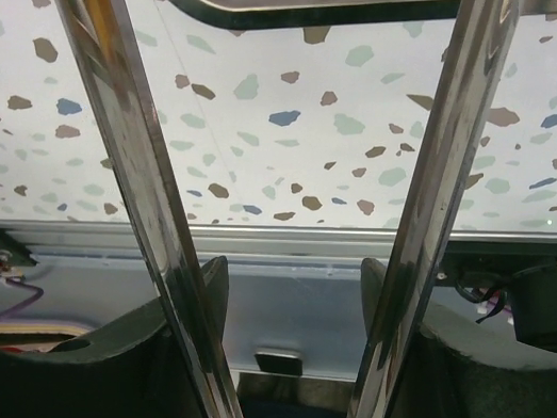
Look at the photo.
What depth would a depth sensor at the camera report for the surface at (307, 51)? A rough figure will do. Don't use digits. Answer: Twenty-one centimetres
What depth would a depth sensor at the camera report for the surface at (216, 77)? A rough figure will do. Don't use digits. Answer: Twenty-three centimetres
What depth would a depth sensor at the camera report for the surface at (141, 220)? A rough figure will do. Don't use digits. Answer: Seven centimetres
What depth would a depth sensor at the camera report for the surface at (126, 289)? A rough figure will do. Don't use digits. Answer: Fifty-two centimetres
What depth would a depth sensor at the camera report for the surface at (359, 73)? A rough figure will do. Don't use digits. Answer: Twenty-one centimetres
What depth would a depth sensor at the camera report for the surface at (219, 301)? A rough figure will do. Don't use digits. Answer: Thirteen centimetres
